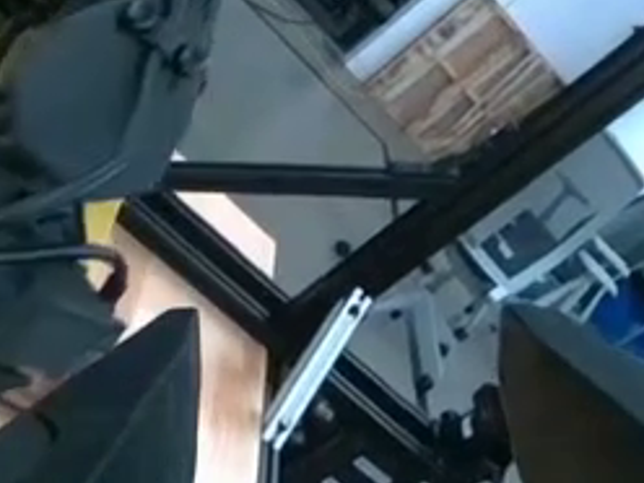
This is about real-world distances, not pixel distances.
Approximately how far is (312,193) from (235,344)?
15.2cm

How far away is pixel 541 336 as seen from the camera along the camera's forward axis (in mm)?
97

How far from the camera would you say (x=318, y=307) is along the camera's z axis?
2.490 ft

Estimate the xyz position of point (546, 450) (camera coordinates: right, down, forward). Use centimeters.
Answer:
(2.5, 2.3, 9.5)

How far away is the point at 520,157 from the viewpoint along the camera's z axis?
673 mm

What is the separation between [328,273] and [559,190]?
2.846 metres

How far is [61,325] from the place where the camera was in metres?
0.320

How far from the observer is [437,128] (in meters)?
5.424

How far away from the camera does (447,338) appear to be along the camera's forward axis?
12.450 ft

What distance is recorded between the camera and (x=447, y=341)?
377.7cm

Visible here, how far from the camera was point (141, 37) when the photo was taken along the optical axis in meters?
0.304

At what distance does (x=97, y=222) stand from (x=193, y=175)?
126 mm

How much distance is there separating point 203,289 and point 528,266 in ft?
8.938

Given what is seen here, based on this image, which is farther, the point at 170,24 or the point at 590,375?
the point at 170,24

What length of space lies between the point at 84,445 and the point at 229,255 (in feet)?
2.372

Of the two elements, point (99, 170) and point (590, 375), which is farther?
point (99, 170)

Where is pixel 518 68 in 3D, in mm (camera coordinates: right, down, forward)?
(1198, -1064, 5179)

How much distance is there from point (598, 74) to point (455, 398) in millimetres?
2957

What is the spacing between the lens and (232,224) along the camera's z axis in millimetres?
877

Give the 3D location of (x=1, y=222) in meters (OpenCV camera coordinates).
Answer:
(-0.117, -0.007, 0.301)
